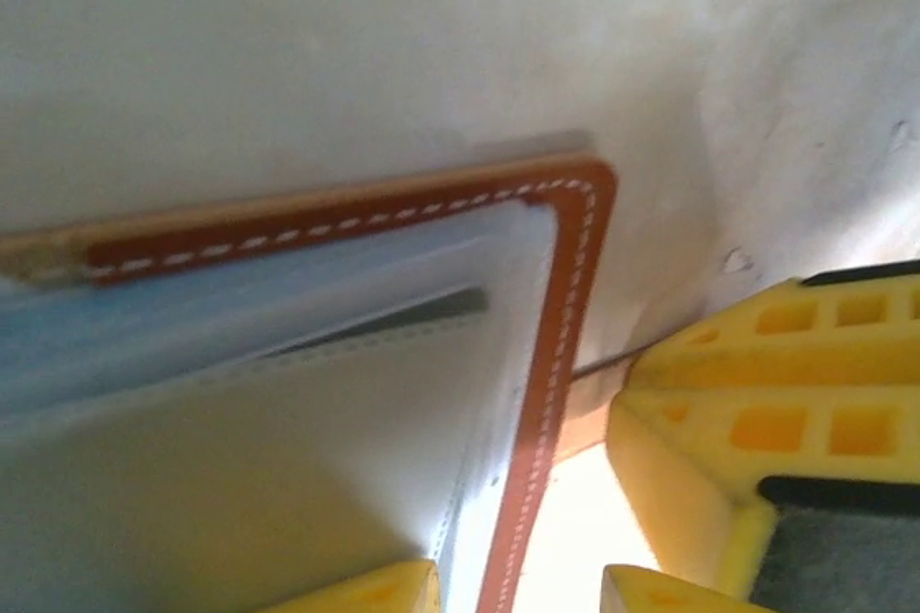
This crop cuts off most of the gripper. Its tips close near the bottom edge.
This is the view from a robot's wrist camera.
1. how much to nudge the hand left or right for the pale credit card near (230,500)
left 3 centimeters
